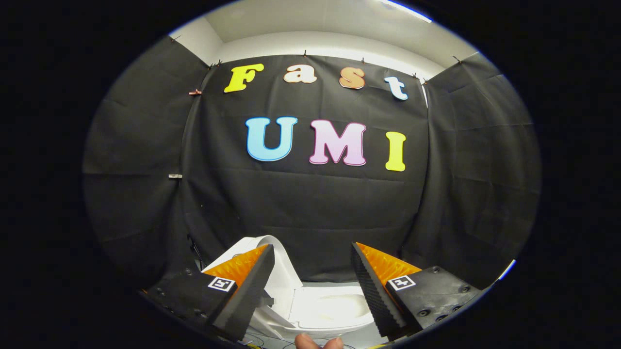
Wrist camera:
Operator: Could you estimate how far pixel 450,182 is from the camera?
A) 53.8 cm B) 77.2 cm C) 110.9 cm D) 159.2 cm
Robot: B
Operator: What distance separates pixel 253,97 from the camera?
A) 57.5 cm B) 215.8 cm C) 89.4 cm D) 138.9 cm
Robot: C
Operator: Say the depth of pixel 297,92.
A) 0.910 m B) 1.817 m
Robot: A
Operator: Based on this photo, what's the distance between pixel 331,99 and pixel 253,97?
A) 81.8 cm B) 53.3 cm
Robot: B
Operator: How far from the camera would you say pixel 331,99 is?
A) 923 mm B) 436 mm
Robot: A
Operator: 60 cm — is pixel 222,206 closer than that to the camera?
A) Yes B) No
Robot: B
